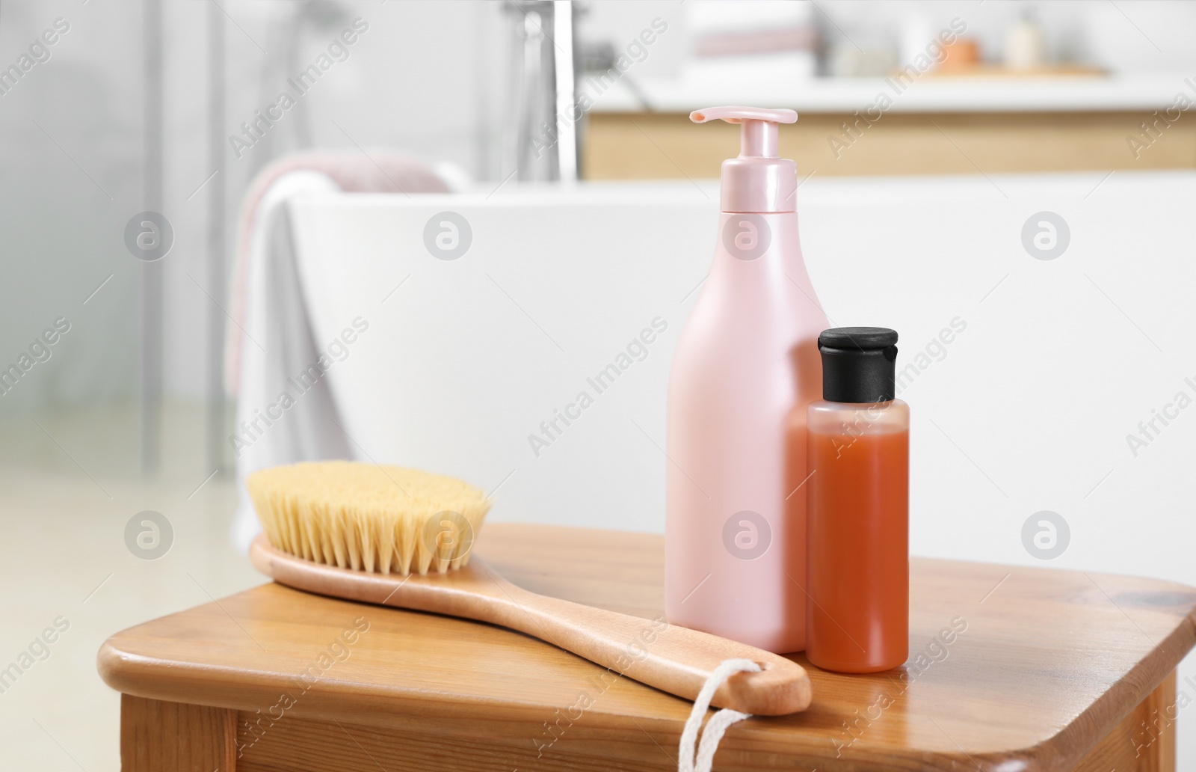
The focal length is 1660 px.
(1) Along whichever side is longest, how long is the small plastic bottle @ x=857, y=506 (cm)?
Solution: Somewhere around 12.6 cm.
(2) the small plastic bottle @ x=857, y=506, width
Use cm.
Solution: Around 3.7 cm across.
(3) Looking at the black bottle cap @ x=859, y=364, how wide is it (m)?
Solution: Just about 0.034 m.
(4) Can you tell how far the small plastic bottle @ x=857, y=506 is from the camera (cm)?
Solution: 60.8 cm from the camera.
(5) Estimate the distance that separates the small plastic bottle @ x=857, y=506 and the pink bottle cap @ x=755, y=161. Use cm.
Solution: Just about 13.6 cm.
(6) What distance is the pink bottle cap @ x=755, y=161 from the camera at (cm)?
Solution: I'd estimate 62.9 cm.
